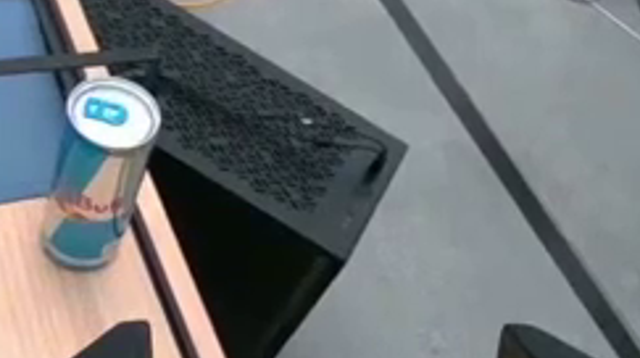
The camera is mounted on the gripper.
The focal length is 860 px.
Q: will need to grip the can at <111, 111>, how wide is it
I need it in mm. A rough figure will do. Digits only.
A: 48
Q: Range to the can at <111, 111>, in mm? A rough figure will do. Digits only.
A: 477
